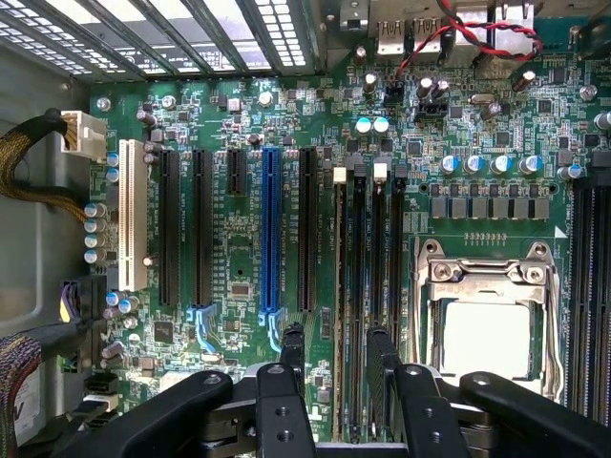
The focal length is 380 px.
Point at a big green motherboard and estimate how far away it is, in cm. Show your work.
Pixel: (334, 204)
Endpoints: (109, 281), (572, 213)
Size in the image = √((572 − 109)² + (281 − 213)²) = 468 px
Actual size ≈ 26.4 cm
Distance from the camera = focal length × actual size / size in the image = 380 × 26.4 / 468 = 21.4 cm
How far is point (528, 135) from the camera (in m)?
0.20
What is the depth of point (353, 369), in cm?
21.0
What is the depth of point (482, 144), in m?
0.20
